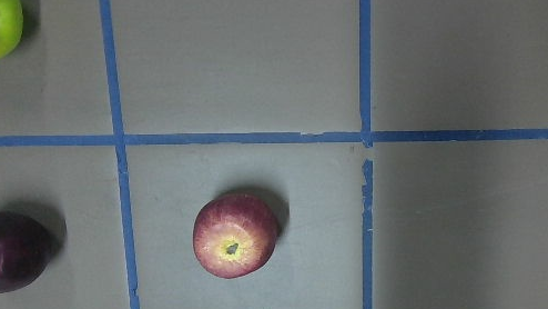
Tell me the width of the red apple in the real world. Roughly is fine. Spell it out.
three inches
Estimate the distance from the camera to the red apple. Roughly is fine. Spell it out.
eighteen inches
